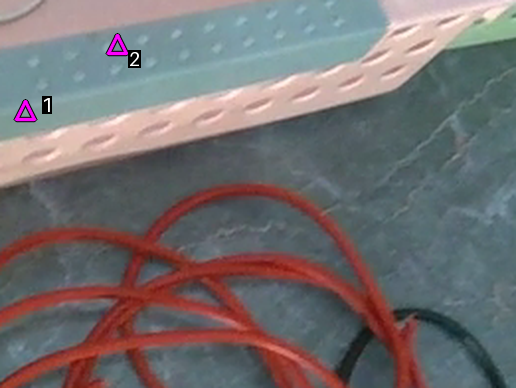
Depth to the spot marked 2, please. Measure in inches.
Approximately 5.2 inches
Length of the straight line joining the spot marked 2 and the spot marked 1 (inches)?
Approximately 0.8 inches
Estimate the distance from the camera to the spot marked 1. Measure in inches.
Approximately 4.9 inches
